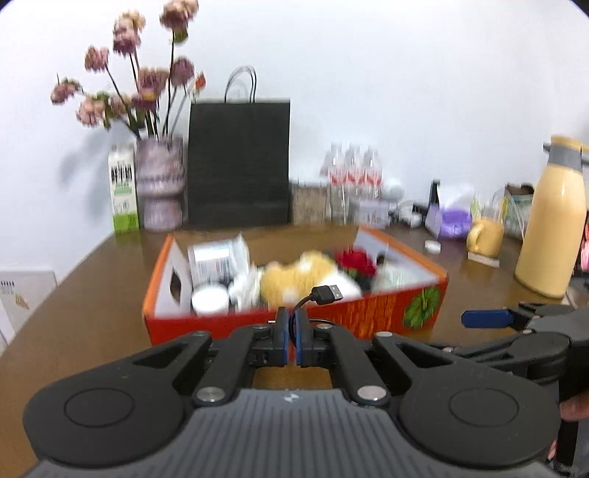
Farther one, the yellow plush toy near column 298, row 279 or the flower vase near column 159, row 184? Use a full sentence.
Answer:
Between the yellow plush toy near column 298, row 279 and the flower vase near column 159, row 184, the greater distance from the camera belongs to the flower vase.
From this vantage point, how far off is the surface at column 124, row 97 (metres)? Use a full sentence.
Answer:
The distance between the lens and the surface at column 124, row 97 is 0.529 metres.
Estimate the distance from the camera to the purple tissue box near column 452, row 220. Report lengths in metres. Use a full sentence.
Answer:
The camera depth at the purple tissue box near column 452, row 220 is 0.681 metres.
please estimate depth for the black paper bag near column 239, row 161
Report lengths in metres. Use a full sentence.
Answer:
Along the camera's viewing axis, the black paper bag near column 239, row 161 is 0.650 metres out.
